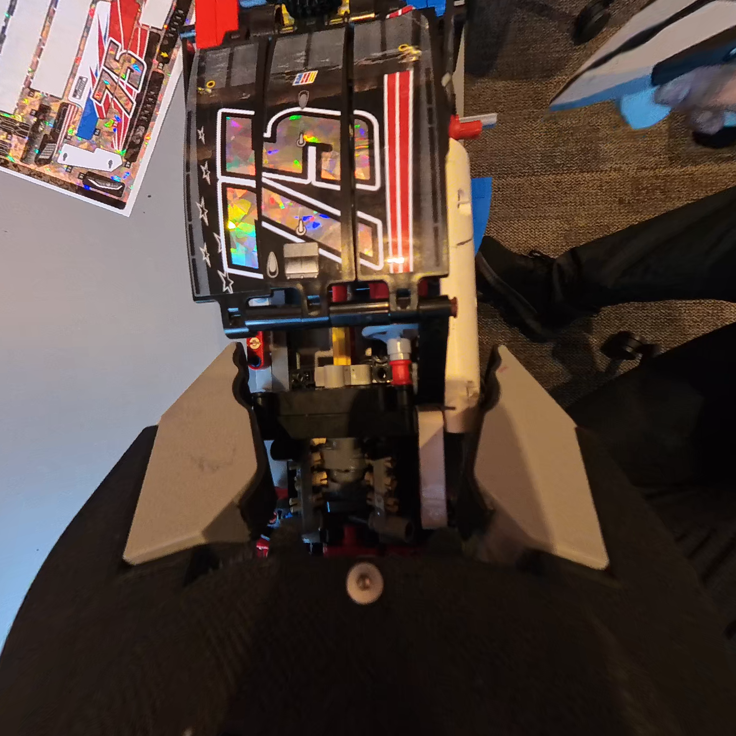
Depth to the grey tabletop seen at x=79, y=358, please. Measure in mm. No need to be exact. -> The distance between the lens and the grey tabletop seen at x=79, y=358 is 168 millimeters.
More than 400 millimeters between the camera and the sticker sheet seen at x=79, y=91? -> no
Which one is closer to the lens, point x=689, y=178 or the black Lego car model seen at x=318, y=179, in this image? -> Between point x=689, y=178 and the black Lego car model seen at x=318, y=179, the one more in the foreground is the black Lego car model seen at x=318, y=179.
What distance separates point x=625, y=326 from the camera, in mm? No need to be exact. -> From the lens, point x=625, y=326 is about 785 millimeters away.
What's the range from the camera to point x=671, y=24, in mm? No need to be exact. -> The distance between the camera and point x=671, y=24 comes out to 208 millimeters.
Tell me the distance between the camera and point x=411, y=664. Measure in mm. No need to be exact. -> Point x=411, y=664 sits 42 millimeters from the camera.
